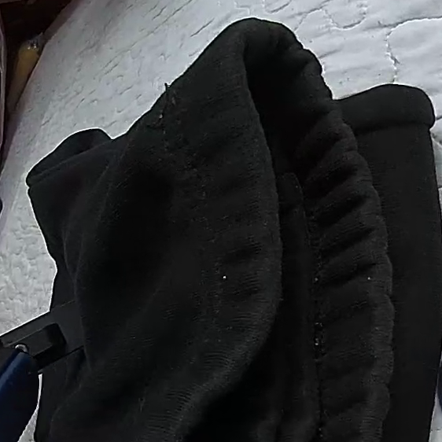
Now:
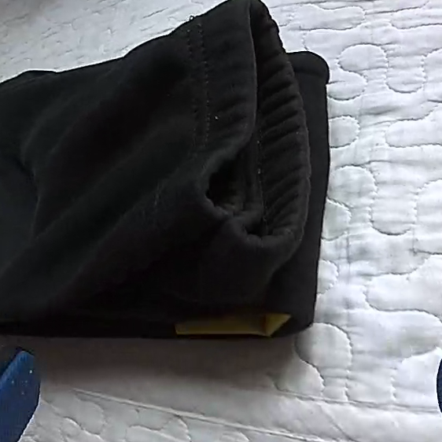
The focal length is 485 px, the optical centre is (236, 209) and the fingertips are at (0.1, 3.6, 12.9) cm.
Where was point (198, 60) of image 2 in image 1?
[183, 169]
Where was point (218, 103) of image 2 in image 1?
[222, 251]
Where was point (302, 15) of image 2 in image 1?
[379, 1]
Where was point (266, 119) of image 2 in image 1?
[325, 240]
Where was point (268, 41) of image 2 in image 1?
[306, 88]
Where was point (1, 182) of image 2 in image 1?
[62, 283]
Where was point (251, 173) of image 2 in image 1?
[301, 352]
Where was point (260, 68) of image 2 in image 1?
[295, 153]
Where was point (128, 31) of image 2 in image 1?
[179, 57]
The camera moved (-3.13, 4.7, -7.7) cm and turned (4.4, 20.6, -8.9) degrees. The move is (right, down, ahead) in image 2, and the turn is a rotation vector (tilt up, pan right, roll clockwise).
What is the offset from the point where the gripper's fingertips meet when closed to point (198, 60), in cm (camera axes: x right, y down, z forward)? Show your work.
Same point in image 1: (183, 169)
Lens distortion: small
Without the rotation = (183, 169) rotated by (-4.4, -20.6, 8.9) degrees = (-3, 181)
Parallax in x = -3 - 198 = -201 px
Pixels from centre = -3 - 236 = -239 px
Depth = (focal length · move right - pixels from centre · move ahead) / parallax = (485 · (-3.13) - (-239) · (-7.7)) / (-201) = (-1518.05 - 1840.3) / (-201) = -3358.35 / (-201) = 16.7 cm
Right of the camera ≈ -1.3 cm
Down from the camera ≈ -5.3 cm
Offset = (right, down, depth) - fingertips = (-1.3, -5.3, 16.7) - (0.1, 3.6, 12.9) = (-1.4, -8.9, 3.8) cm
Would closing now pinch that exact spot? no
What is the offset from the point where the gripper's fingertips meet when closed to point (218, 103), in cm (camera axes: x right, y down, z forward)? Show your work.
Same point in image 1: (222, 251)
Lens distortion: small
Without the rotation = (222, 251) rotated by (-4.4, -20.6, 8.9) degrees = (27, 277)
Parallax in x = 27 - 218 = -191 px
Pixels from centre = 27 - 236 = -209 px
Depth = (focal length · move right - pixels from centre · move ahead) / parallax = (485 · (-3.13) - (-209) · (-7.7)) / (-191) = (-1518.05 - 1609.3) / (-191) = -3127.35 / (-191) = 16.4 cm
Right of the camera = (x - centre x) · depth / focal length = (218 - 236) · 16.4 / 485 = -0.6 cm
Down from the camera = (y - centre y) · depth / focal length = (103 - 209) · 16.4 / 485 = -3.6 cm
Offset = (right, down, depth) - fingertips = (-0.6, -3.6, 16.4) - (0.1, 3.6, 12.9) = (-0.7, -7.2, 3.5) cm
Would closing now pinch that exact spot? no
